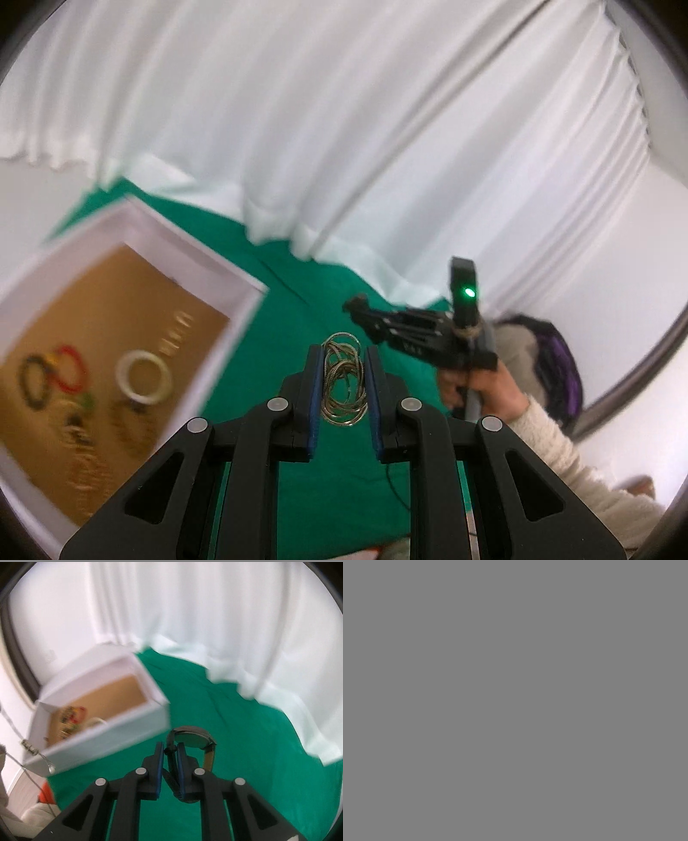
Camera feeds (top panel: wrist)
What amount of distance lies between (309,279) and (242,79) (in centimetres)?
47.2

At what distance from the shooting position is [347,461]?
0.349 metres

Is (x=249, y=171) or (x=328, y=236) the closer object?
(x=249, y=171)

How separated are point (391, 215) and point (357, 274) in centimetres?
19.7

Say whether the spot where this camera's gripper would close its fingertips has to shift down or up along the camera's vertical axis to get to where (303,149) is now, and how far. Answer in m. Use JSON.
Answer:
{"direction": "up", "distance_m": 0.314}

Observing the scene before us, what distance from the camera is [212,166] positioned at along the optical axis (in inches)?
18.55

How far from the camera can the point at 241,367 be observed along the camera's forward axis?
37.5cm

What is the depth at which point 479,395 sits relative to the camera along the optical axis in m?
0.225

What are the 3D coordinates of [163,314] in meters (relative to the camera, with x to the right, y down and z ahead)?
(-0.278, 0.040, 0.343)

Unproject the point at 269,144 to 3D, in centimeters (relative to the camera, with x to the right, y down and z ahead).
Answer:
(-14.4, -29.1, 46.3)

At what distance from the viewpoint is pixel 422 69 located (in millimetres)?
373

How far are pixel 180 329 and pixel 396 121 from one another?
1.818 ft

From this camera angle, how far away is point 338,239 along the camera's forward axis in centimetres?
62.7

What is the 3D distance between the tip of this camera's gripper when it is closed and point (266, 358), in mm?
318

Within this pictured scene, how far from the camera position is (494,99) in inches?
16.24

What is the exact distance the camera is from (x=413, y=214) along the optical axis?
0.615 metres

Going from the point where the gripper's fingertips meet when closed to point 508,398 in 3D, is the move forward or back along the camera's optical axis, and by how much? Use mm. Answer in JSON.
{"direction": "forward", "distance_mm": 80}

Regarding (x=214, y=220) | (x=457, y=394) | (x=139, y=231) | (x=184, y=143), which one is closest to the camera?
(x=457, y=394)

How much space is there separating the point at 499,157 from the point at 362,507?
0.787m

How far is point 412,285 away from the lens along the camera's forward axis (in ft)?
2.364

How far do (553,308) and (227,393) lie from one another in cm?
142.8

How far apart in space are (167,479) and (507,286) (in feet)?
3.761

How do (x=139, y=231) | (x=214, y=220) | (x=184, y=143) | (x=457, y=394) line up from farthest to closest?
(x=214, y=220)
(x=184, y=143)
(x=139, y=231)
(x=457, y=394)

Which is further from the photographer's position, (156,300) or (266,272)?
(266,272)

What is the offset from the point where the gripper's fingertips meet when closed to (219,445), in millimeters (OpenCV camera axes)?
(-36, 12, -68)

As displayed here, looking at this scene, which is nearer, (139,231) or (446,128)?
(139,231)

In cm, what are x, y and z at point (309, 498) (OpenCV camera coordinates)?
(-4.2, 28.7, 27.4)
